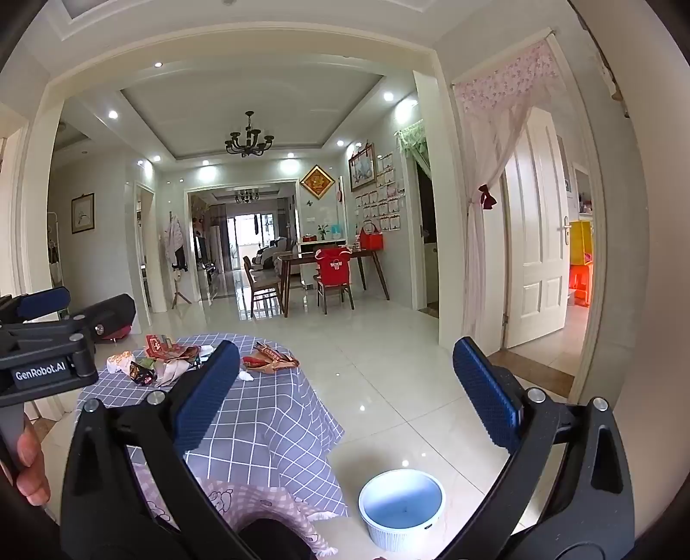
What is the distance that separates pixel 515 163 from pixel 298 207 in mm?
3831

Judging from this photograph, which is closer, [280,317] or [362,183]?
[280,317]

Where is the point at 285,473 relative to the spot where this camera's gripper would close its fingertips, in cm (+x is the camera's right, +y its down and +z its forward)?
(-10.7, 32.2, 21.6)

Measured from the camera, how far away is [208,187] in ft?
13.41

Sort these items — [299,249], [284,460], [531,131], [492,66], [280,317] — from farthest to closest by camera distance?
[299,249]
[280,317]
[531,131]
[492,66]
[284,460]

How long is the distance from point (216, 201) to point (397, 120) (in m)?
3.74

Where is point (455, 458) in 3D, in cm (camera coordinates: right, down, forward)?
(45.2, 81.2, 82.9)

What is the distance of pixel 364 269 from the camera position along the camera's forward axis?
409.4cm

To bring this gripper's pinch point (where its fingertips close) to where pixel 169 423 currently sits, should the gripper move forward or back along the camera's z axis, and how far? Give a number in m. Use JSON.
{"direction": "back", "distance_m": 0.071}

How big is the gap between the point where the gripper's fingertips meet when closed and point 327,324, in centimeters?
269.9

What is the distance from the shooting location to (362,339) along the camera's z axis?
2311 millimetres

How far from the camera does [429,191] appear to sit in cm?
273.0

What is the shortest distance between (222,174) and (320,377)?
12.960ft

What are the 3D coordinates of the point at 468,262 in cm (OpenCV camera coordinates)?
(78.7, -1.3, 161.5)

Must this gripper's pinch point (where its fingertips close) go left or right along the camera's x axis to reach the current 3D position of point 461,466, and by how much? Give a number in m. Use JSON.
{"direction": "right", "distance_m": 0.462}

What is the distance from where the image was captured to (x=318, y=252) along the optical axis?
3.06 m

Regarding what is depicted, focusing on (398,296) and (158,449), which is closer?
(158,449)

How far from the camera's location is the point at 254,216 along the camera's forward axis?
16.123ft

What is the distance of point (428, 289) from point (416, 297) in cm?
17.6

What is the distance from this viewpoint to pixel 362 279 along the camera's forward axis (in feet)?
13.71

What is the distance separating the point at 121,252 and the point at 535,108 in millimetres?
4527

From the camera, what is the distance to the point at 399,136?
8.903 ft

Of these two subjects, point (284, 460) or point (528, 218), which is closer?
point (284, 460)

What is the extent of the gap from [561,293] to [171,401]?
2.48m

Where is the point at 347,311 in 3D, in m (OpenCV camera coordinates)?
(0.006, 0.554, 3.153)

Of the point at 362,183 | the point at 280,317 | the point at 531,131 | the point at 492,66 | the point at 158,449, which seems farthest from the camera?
the point at 362,183

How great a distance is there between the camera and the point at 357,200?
408.1cm
